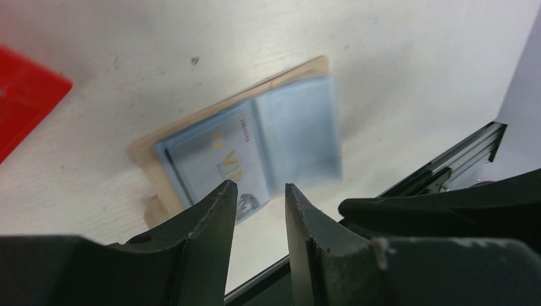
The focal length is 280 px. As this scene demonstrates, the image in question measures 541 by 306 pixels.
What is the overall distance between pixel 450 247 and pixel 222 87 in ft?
0.552

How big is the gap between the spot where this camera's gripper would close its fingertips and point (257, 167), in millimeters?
68

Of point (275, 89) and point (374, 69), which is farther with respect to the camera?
point (374, 69)

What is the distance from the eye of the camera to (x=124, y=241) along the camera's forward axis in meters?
0.186

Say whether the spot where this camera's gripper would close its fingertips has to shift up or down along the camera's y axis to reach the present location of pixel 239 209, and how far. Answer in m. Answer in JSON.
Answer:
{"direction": "down", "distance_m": 0.026}

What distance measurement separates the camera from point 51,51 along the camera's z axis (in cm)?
12.6

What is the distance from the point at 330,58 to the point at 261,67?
67 millimetres

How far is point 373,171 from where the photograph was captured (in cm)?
34.1

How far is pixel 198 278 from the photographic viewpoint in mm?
73

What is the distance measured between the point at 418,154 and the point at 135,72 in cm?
38.2

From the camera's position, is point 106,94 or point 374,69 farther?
point 374,69

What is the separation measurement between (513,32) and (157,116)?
530 mm

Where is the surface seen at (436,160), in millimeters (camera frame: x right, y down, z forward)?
(271, 7, 445)

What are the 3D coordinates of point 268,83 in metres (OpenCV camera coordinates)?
(0.000, -0.052, 0.198)

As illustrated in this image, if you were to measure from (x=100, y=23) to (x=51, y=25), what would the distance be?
0.019 m

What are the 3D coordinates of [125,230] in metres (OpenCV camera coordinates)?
(-0.096, 0.049, 0.183)

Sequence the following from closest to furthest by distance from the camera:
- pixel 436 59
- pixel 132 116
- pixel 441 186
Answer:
pixel 132 116 < pixel 436 59 < pixel 441 186

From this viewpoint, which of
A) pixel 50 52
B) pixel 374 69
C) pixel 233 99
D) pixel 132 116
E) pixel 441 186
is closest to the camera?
pixel 50 52

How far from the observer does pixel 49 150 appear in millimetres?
141

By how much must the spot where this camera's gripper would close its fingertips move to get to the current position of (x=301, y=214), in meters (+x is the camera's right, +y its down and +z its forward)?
(0.016, 0.003, -0.053)

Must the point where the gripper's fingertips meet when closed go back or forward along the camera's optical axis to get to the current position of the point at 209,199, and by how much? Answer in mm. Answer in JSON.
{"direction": "back", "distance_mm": 36}

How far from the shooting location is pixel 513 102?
1.772 feet

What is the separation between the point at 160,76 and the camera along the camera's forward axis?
157 millimetres

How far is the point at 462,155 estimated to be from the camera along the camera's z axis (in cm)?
50.7

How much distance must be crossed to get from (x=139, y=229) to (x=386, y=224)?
164mm

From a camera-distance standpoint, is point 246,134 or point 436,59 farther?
point 436,59

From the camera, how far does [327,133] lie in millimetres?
225
